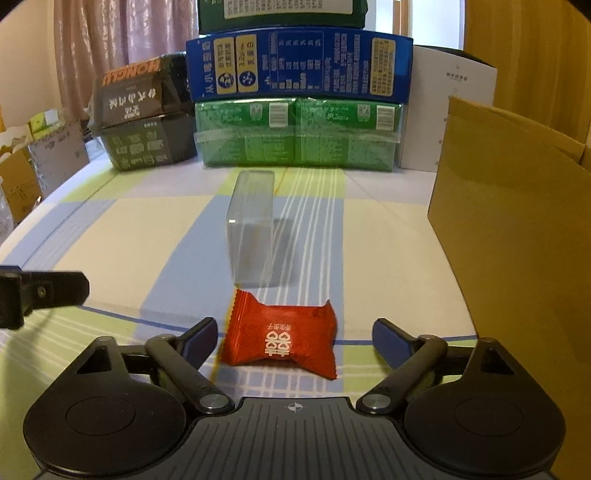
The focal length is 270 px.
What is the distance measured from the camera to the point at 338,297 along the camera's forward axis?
0.185 m

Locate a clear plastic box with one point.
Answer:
(252, 229)

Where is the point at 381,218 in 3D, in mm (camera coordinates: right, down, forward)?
(83, -36, 255)

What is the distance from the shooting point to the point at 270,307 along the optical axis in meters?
0.156

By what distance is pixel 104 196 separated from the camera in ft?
1.016

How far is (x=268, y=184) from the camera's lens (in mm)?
196

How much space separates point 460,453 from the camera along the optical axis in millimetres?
36

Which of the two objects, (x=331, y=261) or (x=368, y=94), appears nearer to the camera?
(x=331, y=261)

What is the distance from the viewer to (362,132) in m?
0.299

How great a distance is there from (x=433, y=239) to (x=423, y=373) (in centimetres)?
19.2

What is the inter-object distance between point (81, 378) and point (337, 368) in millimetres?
127

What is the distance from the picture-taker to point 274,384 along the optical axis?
138 mm

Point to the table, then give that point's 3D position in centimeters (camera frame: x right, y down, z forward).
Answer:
(129,229), at (-17.1, -2.7, 25.0)

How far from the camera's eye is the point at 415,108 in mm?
288

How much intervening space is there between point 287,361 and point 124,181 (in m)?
0.357

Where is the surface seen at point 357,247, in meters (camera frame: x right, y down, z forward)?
(0.052, -0.007, 0.224)

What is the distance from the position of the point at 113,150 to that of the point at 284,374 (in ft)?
1.332

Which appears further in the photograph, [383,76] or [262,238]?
[383,76]
